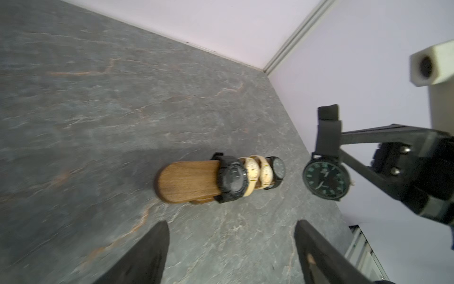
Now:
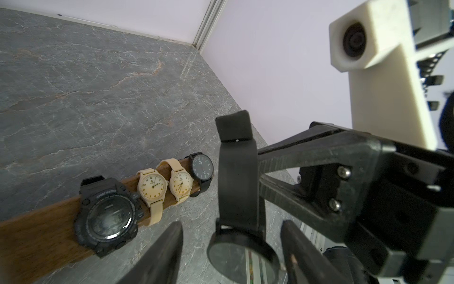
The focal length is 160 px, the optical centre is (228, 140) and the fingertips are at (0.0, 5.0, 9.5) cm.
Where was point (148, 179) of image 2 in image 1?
[250, 163]
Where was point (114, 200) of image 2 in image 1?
[237, 169]
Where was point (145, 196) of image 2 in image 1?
[248, 174]
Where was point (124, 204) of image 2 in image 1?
[241, 173]
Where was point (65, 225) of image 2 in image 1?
[211, 174]
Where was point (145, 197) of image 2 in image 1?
[248, 175]
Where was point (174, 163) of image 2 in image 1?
[262, 159]
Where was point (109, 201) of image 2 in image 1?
[235, 169]
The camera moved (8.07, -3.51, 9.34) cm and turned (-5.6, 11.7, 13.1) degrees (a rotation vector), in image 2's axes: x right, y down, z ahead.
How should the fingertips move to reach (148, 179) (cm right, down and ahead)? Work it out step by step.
Match in image 1: (250, 163)
Lens distortion: small
Without the rotation = (250, 163) rotated by (5.6, -11.7, -13.1) degrees = (220, 145)
Shift in x = 220 - 148 = 72 px
Pixels from centre = 220 - 228 = -8 px
Depth = (focal length × move right - pixels from centre × move ahead) / shift = (160 × 8.07 - (-8) × 9.34) / 72 = (1291.2 - (-74.72)) / 72 = 1365.92 / 72 = 19.0 cm
Right of the camera ≈ -9.7 cm
Down from the camera ≈ 4.3 cm
From the fingertips = (right, down, depth) - fingertips = (-9.7, 4.3, 19.0) - (0.0, 5.0, 9.5) = (-9.7, -0.7, 9.5) cm
Between the fingers? no
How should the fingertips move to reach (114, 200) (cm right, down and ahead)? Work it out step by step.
Match in image 1: (237, 169)
Lens distortion: small
Without the rotation = (237, 169) rotated by (5.6, -11.7, -13.1) degrees = (209, 154)
Shift in x = 209 - 114 = 95 px
Pixels from centre = 209 - 228 = -19 px
Depth = (focal length × move right - pixels from centre × move ahead) / shift = (160 × 8.07 - (-19) × 9.34) / 95 = (1291.2 - (-177.46)) / 95 = 1468.66 / 95 = 15.5 cm
Right of the camera ≈ -11.2 cm
Down from the camera ≈ 5.5 cm
From the fingertips = (right, down, depth) - fingertips = (-11.2, 5.5, 15.5) - (0.0, 5.0, 9.5) = (-11.2, 0.5, 6.0) cm
Between the fingers? no
